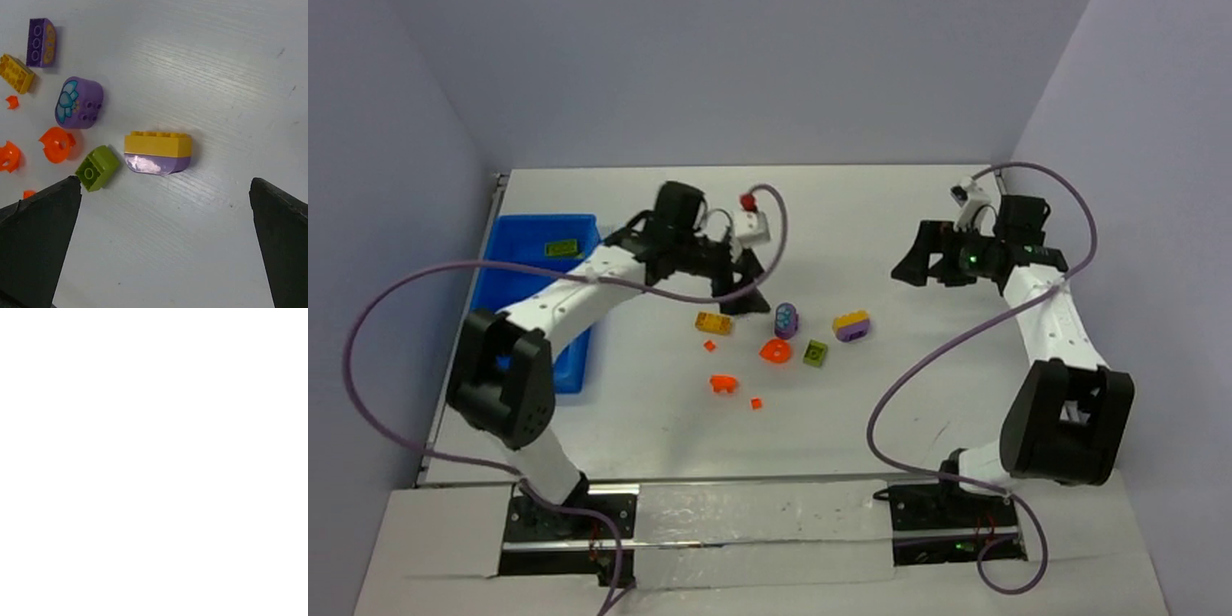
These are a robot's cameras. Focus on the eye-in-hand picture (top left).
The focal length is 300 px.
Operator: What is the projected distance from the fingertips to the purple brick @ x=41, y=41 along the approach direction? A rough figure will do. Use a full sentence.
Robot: In the pointing direction, the distance still to close between the jaws and the purple brick @ x=41, y=41 is 27 cm.
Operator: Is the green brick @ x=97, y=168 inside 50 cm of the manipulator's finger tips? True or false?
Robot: True
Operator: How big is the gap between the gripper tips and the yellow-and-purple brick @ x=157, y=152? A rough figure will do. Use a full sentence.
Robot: The Euclidean distance from the gripper fingertips to the yellow-and-purple brick @ x=157, y=152 is 14 cm.
